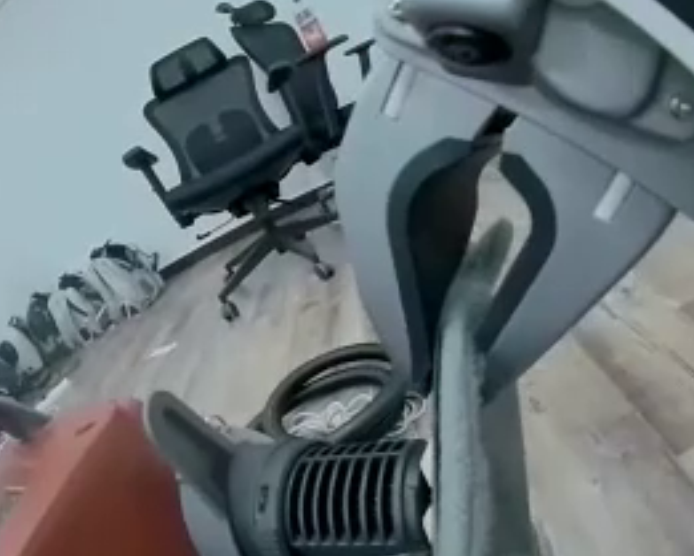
In terms of distance to the camera, between point (x=402, y=469) and point (x=546, y=70) the larger belongs to point (x=402, y=469).
Checking point (x=179, y=83) against point (x=150, y=528), the one with less depth is point (x=150, y=528).
Point (x=546, y=70) and point (x=150, y=528) sit about 20.8 centimeters from each other.
Point (x=349, y=288) is at a depth of 129.0 centimeters.
